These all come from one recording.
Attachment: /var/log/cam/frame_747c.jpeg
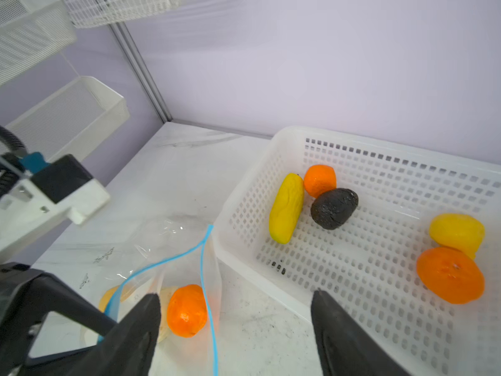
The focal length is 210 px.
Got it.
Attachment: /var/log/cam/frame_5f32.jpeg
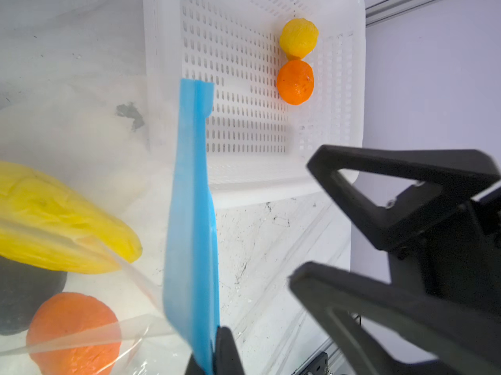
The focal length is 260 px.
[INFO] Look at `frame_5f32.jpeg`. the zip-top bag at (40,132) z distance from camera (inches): 8
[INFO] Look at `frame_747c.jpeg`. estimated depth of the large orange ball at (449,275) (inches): 11
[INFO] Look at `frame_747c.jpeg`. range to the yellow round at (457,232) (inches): 12
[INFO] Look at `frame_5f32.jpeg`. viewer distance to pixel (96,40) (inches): 9
